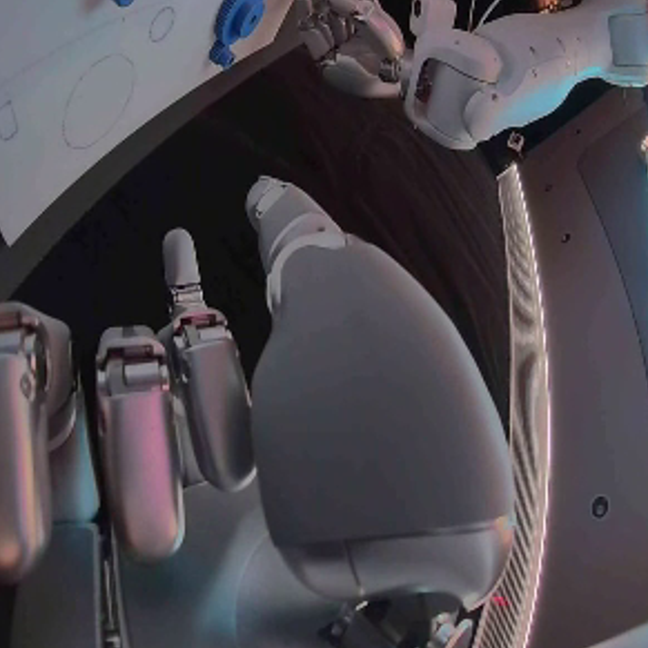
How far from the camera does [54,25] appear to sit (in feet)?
0.237

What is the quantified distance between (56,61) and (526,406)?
8.251ft

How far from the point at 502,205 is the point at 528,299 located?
36.17 inches

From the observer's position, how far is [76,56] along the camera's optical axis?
99mm

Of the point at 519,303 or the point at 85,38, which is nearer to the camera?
the point at 85,38

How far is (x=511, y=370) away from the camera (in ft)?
6.721

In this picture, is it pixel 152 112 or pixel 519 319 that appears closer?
pixel 152 112

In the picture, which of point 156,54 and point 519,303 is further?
point 519,303

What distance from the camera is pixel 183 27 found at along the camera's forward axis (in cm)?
16.8

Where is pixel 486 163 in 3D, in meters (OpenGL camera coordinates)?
(1.726, 1.264, -2.744)

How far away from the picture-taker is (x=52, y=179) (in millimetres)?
143

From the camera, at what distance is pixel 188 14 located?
0.527ft

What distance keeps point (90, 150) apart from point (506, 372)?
2.422m

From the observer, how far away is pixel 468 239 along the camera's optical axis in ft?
6.139

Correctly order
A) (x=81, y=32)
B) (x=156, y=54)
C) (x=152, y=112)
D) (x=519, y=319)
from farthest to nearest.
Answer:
(x=519, y=319) → (x=152, y=112) → (x=156, y=54) → (x=81, y=32)

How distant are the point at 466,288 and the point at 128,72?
1.836 metres

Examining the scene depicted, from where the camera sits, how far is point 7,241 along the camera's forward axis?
128mm

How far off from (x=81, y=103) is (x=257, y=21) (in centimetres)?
18.2

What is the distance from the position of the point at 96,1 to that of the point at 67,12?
18 millimetres

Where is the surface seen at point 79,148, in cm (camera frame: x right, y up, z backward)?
(-17.2, 10.1, -15.2)

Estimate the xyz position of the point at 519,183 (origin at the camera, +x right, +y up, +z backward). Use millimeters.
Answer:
(1995, 1051, -2581)

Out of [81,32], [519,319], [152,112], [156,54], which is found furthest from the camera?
[519,319]

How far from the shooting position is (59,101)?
0.107 meters
